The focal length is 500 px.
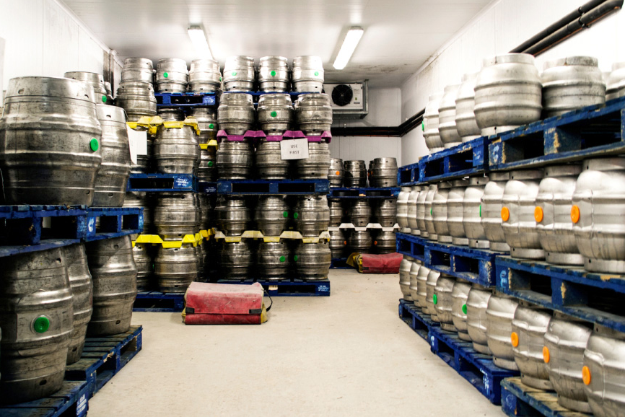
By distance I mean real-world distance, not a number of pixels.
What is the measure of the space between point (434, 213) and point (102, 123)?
306 cm

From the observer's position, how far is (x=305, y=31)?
9.37 metres

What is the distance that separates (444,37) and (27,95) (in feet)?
27.5

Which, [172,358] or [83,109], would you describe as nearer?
[83,109]

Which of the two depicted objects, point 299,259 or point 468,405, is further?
point 299,259

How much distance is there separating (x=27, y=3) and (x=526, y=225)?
676 cm

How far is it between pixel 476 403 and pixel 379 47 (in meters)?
8.15

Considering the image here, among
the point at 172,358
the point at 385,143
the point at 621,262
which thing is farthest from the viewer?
the point at 385,143

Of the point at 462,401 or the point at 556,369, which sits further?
the point at 462,401

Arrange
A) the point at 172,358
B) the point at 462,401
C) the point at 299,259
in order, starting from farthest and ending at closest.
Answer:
the point at 299,259 > the point at 172,358 > the point at 462,401

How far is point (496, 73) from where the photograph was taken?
3573mm

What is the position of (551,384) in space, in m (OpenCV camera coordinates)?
(1.40, 1.03, 3.08)

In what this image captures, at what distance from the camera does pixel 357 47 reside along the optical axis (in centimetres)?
1036

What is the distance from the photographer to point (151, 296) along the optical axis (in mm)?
6549

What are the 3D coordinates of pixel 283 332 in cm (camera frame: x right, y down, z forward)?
(-33, 134, 552)

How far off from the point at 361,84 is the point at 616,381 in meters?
11.2

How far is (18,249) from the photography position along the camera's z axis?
247cm

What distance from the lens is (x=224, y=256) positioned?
25.4 feet

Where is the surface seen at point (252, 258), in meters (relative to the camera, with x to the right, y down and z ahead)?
(-0.96, 0.80, 8.01)

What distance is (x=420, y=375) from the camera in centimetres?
421

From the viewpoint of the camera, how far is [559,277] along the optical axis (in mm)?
2872

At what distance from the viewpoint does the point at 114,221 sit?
13.9ft

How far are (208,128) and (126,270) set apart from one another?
14.6ft
